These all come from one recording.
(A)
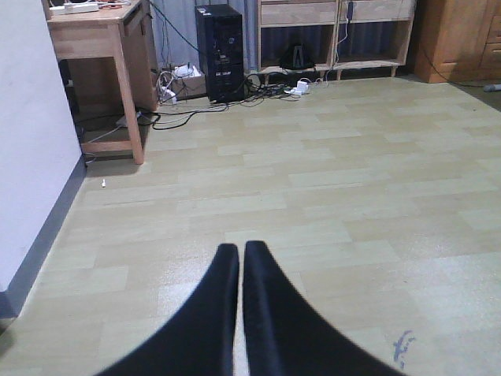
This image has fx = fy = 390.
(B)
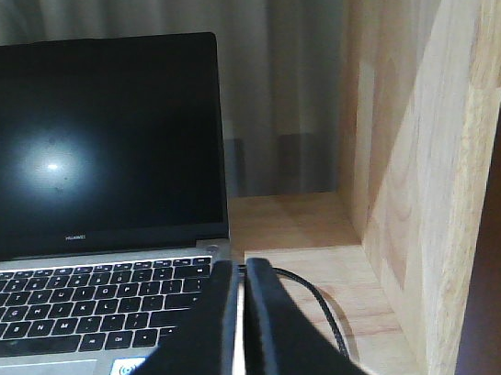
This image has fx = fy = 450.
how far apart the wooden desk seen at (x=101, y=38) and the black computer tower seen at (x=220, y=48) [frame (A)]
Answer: ~1.02 meters
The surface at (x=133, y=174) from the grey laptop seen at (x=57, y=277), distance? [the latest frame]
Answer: ~0.13 meters
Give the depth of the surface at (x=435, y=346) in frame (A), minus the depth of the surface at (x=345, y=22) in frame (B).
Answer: 0.56 meters
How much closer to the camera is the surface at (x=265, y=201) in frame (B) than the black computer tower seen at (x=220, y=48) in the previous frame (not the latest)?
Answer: 2.01 meters
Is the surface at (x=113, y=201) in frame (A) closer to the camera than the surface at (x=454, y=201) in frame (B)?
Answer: no
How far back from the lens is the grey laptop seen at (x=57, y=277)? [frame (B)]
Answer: ~0.42 meters
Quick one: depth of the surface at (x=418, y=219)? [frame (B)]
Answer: ~0.33 meters
